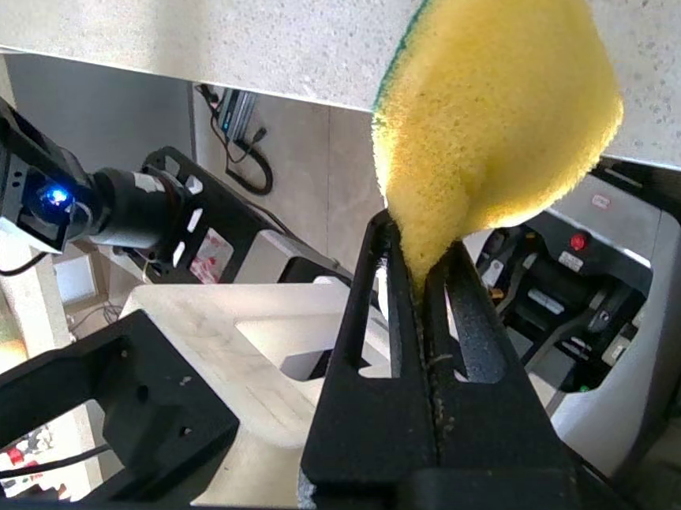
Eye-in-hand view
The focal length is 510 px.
<question>Which is farther from the spot the photo was taken from, pixel <151, 106> or pixel <613, 436>?</question>
<answer>pixel <151, 106></answer>
<question>Looking at this photo, is pixel <290, 164> or pixel <663, 128> farther from where the picture was taken?</question>
<answer>pixel <290, 164></answer>
<question>How much farther from the viewer is pixel <367, 57> than pixel <247, 464>? Measure in mm. A rough figure will do.</question>
<answer>130</answer>
<question>What's the range from the camera to pixel <635, 30>? Measure in mm. A rough figure will do.</question>
<answer>246</answer>
<question>Judging from the image, how far is pixel <613, 436> from pixel <290, 164>? Measure in mm. A rough figure will do.</question>
<answer>1239</answer>
<question>Pixel <247, 464> to pixel <367, 57>, how far? Measure in mm. A rough figure will do.</question>
<answer>278</answer>
<question>Compute the norm of the vector from pixel <663, 128> to pixel <151, 106>. Measure in mm. A rough figure will do.</question>
<answer>1799</answer>
